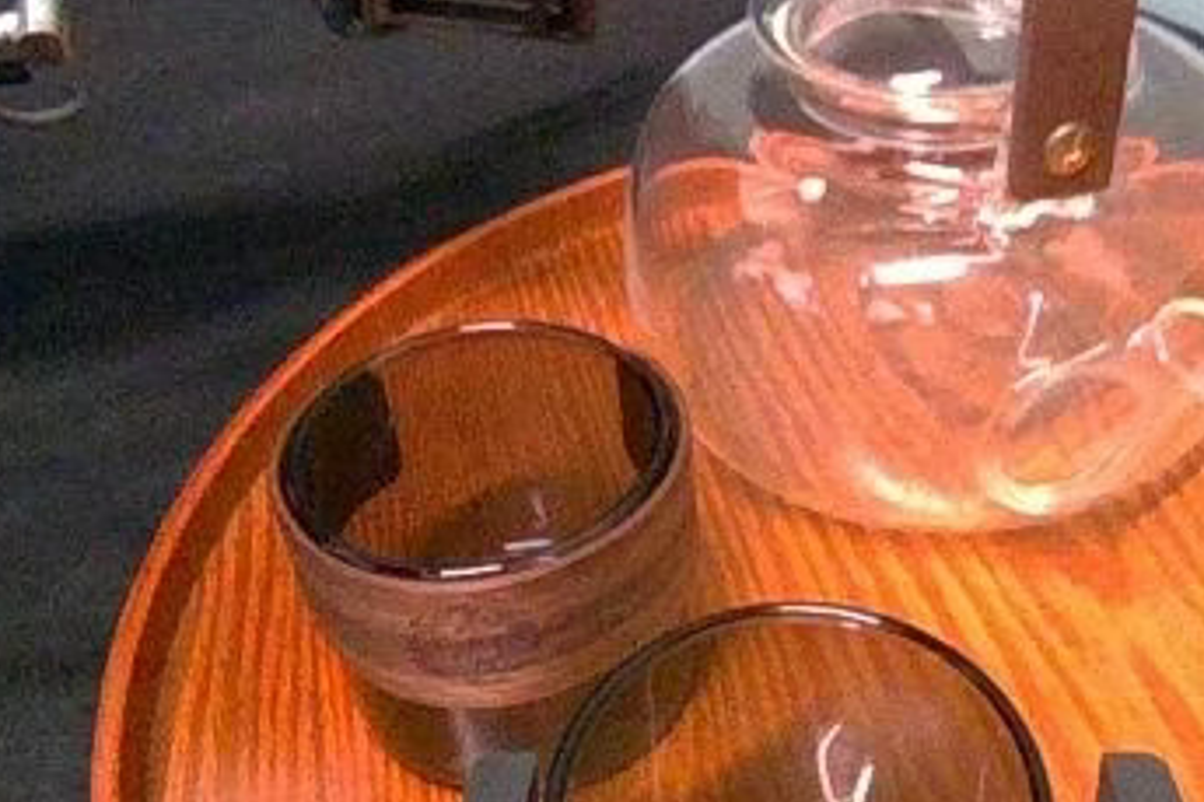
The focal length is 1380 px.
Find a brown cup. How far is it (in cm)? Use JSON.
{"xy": [488, 485], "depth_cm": 28.5}
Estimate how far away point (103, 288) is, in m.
0.394
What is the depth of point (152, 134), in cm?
46.8
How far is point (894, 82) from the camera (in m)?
0.262
